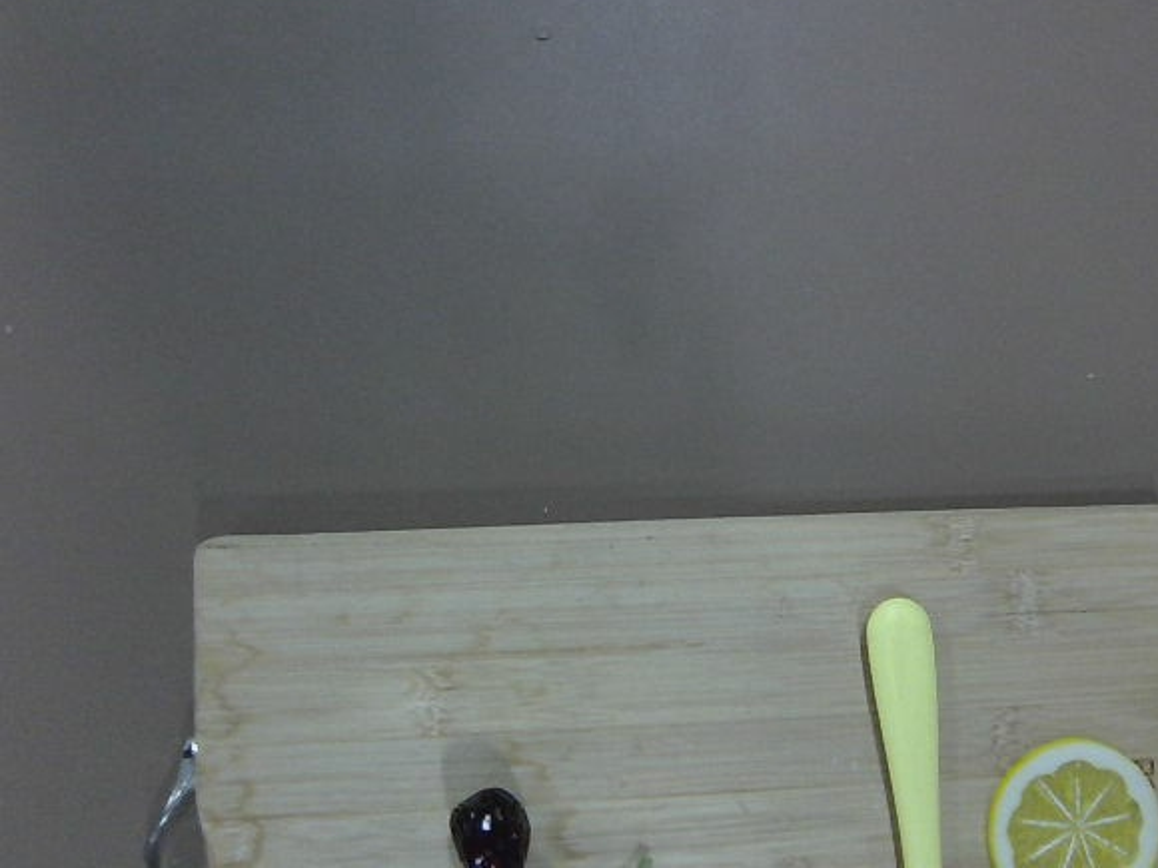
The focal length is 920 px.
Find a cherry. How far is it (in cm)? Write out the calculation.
Location: (492, 829)
Edge pixels: (450, 827), (530, 827)
Size in pixels = 530 - 450 = 80 px
Actual size: about 2.4 cm
Distance from the camera = focal length * actual size / size in pixels = 920 * 2.4 / 80 = 27.6 cm
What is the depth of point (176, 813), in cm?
29.4
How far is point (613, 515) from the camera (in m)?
0.315
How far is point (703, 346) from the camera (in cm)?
32.1
